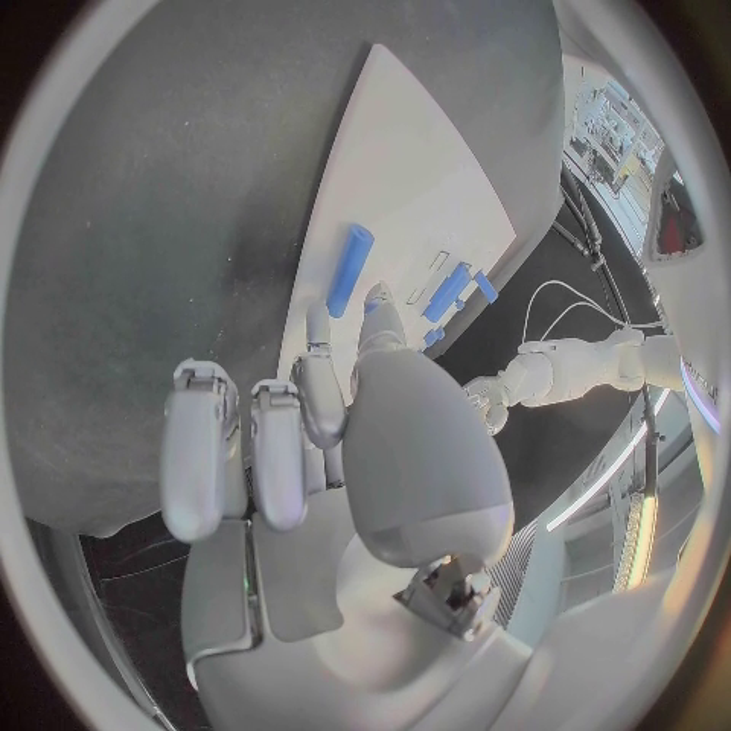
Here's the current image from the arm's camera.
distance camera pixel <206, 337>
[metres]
0.104 metres
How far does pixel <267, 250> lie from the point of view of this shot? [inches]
3.7 inches
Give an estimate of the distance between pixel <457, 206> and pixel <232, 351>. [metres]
0.200 metres
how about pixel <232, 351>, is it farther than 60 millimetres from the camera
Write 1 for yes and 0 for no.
1
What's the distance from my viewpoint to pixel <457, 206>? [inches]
5.7 inches
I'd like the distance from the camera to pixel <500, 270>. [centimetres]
41.1 centimetres
